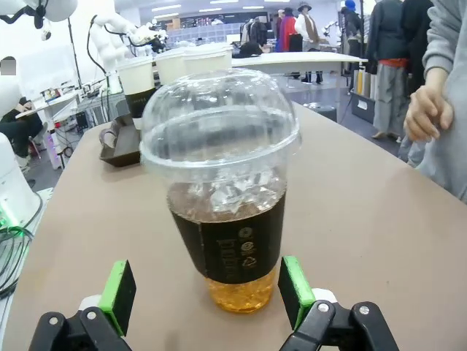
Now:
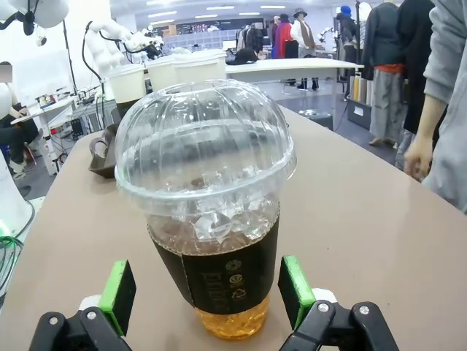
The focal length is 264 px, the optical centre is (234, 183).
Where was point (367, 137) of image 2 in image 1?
[371, 130]
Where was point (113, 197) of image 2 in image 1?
[123, 184]
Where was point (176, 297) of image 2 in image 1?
[187, 275]
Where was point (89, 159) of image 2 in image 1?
[99, 149]
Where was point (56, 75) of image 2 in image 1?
[61, 69]
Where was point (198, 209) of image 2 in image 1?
[218, 177]
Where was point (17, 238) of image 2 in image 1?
[26, 228]
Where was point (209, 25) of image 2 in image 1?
[212, 18]
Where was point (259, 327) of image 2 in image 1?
[265, 301]
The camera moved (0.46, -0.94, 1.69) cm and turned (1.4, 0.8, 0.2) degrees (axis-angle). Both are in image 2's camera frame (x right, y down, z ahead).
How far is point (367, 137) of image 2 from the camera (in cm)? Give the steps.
Same point in image 1: (371, 130)
Lens distortion: too large to triangulate
Depth by eye ≈ 283.6 cm
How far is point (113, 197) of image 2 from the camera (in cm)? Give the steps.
Same point in image 1: (123, 184)
Lens distortion: too large to triangulate
Depth by eye ≈ 38.6 cm
